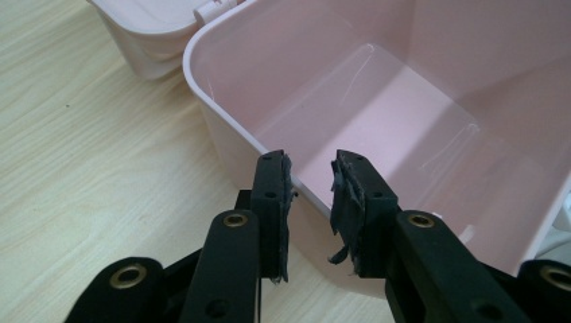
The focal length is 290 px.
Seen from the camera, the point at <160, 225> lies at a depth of 219 mm.
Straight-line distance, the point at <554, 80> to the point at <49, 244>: 383 mm.
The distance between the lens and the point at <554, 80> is 211 mm.
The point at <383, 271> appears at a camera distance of 80 mm.
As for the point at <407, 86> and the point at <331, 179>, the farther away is the point at <407, 86>.
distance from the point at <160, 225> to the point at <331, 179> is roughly 138 mm
